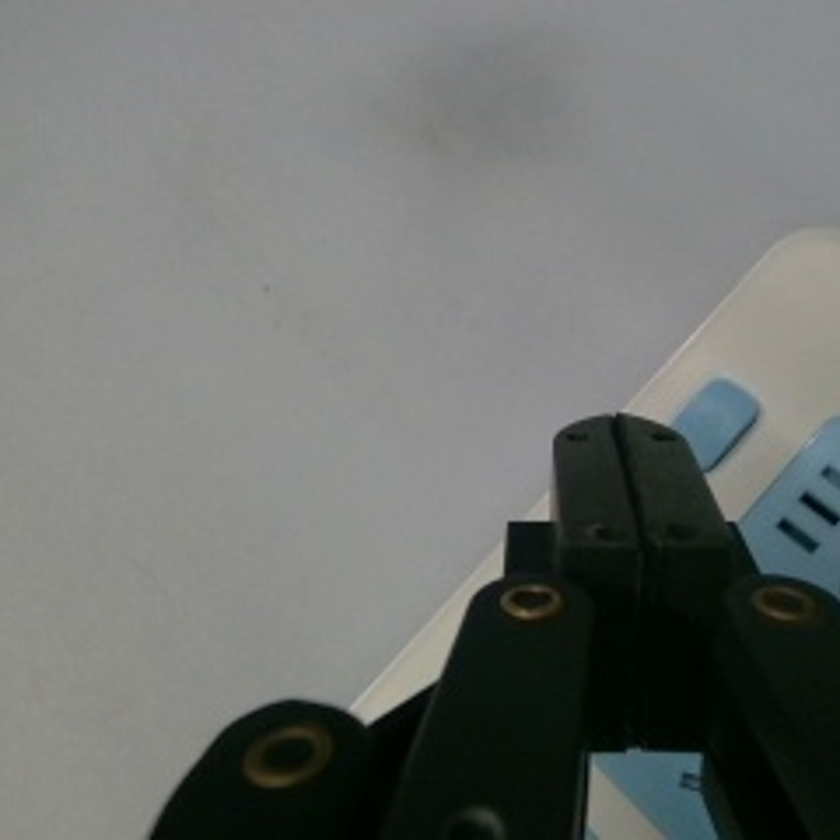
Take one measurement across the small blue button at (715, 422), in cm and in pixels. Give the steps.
Physical span: about 1.1 cm
Opposite edges: (691, 402), (737, 440)
Span in pixels = sqrt((737 - 691)^2 + (440 - 402)^2) = 60 px
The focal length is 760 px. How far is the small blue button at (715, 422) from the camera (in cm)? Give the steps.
Distance = focal length * physical span / span in pixels = 760 * 1.1 / 60 = 13.9 cm
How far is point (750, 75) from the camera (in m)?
0.20
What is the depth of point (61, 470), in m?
0.21
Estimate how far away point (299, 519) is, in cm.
18.4
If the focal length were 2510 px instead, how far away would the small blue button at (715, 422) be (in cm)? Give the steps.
Distance = focal length * physical span / span in pixels = 2510 * 1.1 / 60 = 46.0 cm
